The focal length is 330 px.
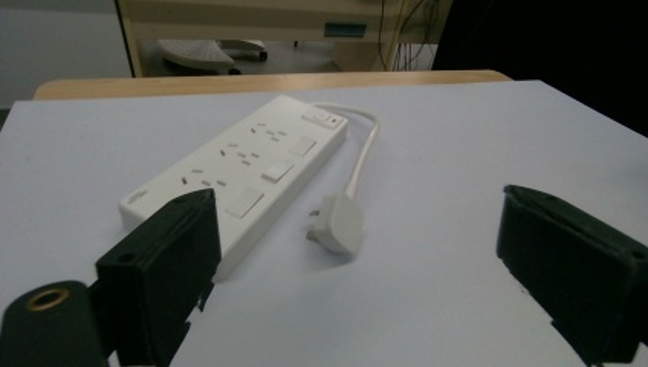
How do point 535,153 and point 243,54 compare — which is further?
point 243,54

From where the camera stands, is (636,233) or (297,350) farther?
(636,233)

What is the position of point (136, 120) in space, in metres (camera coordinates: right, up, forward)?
(-0.189, 0.064, 0.334)

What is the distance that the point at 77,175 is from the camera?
0.264 m

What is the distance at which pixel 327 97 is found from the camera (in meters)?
0.441

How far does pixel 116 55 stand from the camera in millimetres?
1224

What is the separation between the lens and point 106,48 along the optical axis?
47.00 inches

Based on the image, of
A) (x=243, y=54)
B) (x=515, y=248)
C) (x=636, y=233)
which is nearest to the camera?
(x=515, y=248)

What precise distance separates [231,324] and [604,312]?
7.02 inches

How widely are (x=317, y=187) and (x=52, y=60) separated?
134.6 centimetres

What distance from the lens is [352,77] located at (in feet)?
1.839

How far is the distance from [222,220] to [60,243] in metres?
0.106

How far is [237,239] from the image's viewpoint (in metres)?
0.214

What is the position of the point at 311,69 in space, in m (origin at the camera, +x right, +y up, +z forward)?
(-0.075, 0.730, 2.129)

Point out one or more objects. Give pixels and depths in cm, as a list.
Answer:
- strip (240,173): 26.0 cm
- plug (338,224): 22.8 cm

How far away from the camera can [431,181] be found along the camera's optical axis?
335mm

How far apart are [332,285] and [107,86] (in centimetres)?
38.9

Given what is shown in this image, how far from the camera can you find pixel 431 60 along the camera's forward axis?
1.833 m
